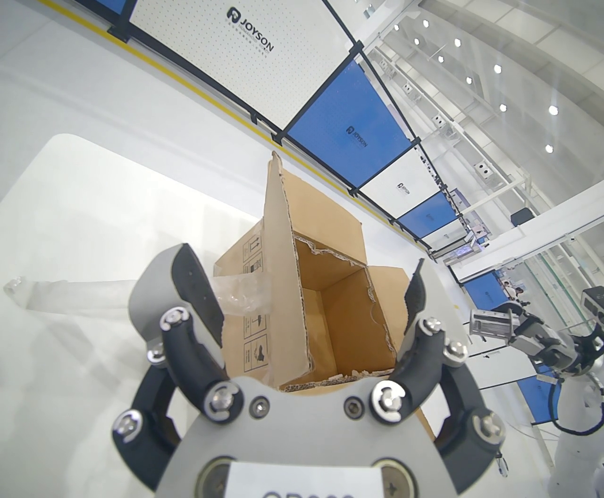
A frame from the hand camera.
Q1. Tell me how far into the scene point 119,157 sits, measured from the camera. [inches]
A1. Close to 15.3 inches.

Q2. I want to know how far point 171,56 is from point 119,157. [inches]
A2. approx 77.5 inches

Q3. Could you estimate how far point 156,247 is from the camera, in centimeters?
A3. Looks like 36.6 centimeters.

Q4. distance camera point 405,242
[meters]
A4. Close to 4.263 meters.

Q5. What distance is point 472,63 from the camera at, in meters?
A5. Depth: 5.391 meters.

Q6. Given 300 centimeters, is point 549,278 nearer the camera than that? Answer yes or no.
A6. no

